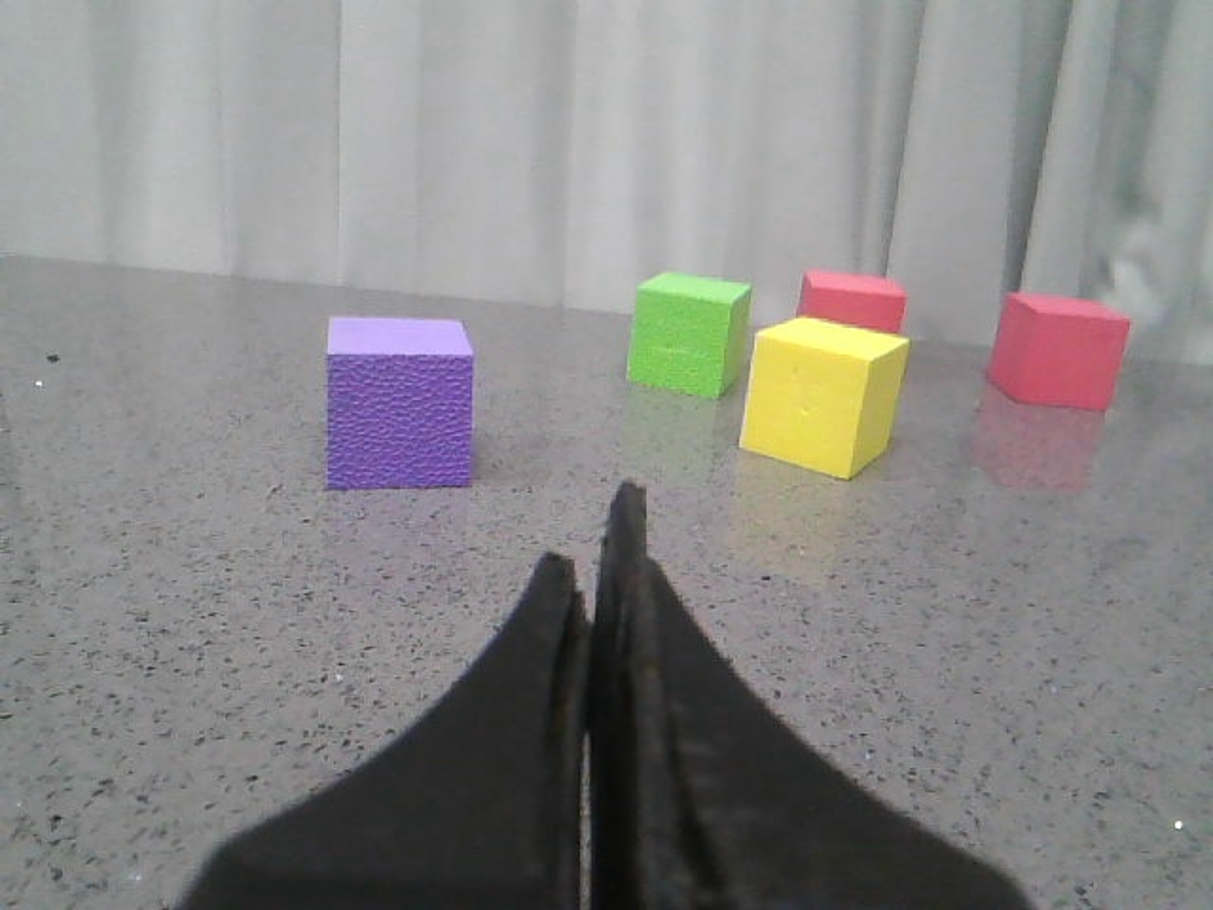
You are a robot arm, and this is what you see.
In a horizontally mirrored copy of this shot, the purple cube at pixel 398,370 sits on which side of the pink cube at pixel 869,302, left or right?
=> right
Of the two upright gridlines in a rule-of-thirds overlay, which one, left or right, is closer to the yellow cube at pixel 823,393?
=> right
A puck slides from the pink cube at pixel 869,302 horizontally toward the left border of the image. Will it go over the image's central vertical line?
=> yes
To swap the places of the yellow cube at pixel 823,393 and the purple cube at pixel 398,370, which way in the image must the purple cube at pixel 398,370 move, left or right?
=> right
